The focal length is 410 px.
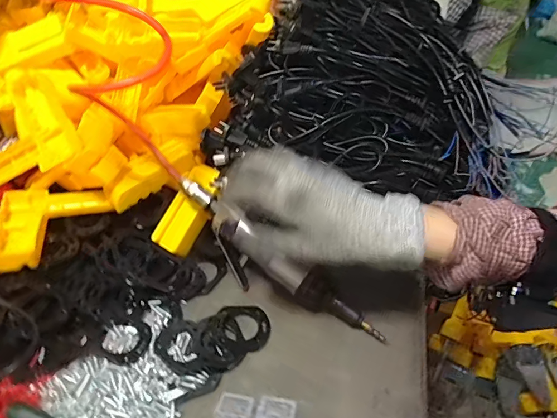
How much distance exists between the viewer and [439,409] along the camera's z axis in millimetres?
1061

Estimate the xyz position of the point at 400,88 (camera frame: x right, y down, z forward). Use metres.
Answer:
(0.157, -0.155, 0.520)

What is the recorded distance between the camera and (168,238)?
1.582ft

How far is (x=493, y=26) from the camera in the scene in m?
0.979

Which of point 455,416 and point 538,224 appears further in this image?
point 455,416

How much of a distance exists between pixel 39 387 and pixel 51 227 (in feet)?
0.621

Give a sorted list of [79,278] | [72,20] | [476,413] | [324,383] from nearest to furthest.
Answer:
[324,383], [79,278], [72,20], [476,413]

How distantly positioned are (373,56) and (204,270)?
348mm

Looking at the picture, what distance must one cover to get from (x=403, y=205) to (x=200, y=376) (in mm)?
245

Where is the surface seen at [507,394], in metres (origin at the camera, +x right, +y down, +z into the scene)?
(0.571, 0.463, 1.037)

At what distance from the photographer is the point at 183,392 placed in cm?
38.0

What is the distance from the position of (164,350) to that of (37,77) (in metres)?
0.354

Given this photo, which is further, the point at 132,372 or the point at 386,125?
the point at 386,125

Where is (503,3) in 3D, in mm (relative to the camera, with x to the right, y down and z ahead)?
(534, -487, 951)

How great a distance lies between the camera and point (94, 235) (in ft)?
1.595

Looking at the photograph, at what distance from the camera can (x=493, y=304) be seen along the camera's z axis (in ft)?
1.249

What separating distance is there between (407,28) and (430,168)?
206mm

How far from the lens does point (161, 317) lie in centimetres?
43.7

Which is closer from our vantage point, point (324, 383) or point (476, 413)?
point (324, 383)

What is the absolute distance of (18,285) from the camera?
0.423m

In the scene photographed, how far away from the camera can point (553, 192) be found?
1510 mm

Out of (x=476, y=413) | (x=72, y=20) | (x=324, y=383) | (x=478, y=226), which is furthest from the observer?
(x=476, y=413)

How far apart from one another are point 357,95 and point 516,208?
240 millimetres
